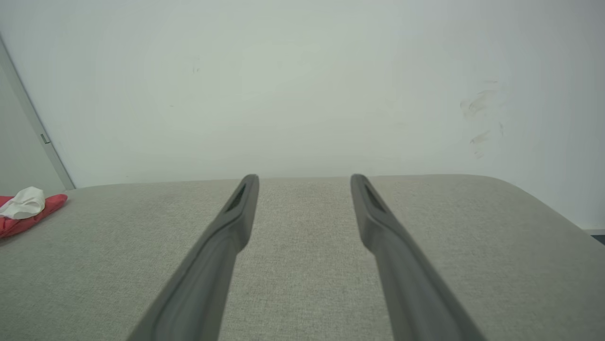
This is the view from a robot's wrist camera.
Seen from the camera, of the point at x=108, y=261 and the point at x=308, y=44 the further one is the point at x=308, y=44.
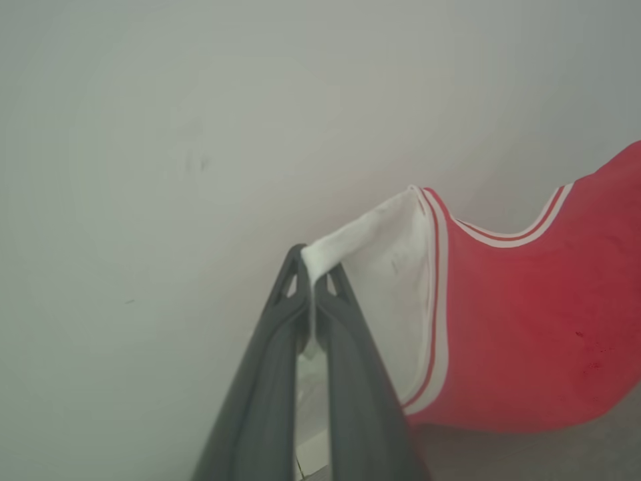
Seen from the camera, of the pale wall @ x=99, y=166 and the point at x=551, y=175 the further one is the point at x=551, y=175.
